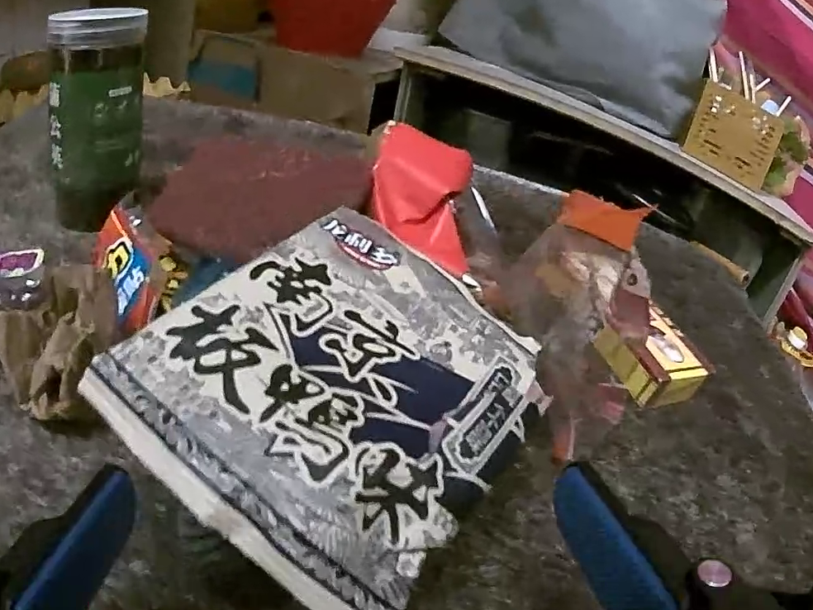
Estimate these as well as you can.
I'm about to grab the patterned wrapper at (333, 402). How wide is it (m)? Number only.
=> 0.087
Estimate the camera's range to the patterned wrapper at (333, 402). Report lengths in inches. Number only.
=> 4.8
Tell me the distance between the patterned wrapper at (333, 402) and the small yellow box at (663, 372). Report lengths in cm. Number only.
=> 19.6
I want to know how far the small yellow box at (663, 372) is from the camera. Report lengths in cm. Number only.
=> 22.3
